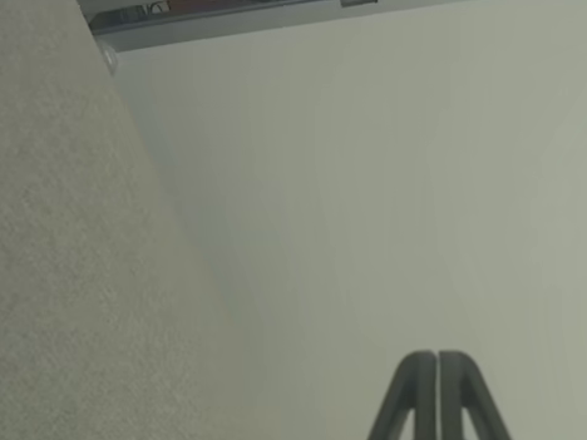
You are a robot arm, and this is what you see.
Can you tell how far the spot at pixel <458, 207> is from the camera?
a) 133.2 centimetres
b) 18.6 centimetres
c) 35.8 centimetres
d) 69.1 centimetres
d
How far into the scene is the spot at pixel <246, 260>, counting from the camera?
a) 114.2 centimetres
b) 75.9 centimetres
b
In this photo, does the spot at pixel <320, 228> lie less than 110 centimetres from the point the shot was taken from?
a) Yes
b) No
a
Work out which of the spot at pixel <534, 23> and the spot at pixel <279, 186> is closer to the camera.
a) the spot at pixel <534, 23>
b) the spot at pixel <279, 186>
a
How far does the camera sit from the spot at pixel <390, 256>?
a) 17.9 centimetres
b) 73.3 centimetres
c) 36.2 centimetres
b
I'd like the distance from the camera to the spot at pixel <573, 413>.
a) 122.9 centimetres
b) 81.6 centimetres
b
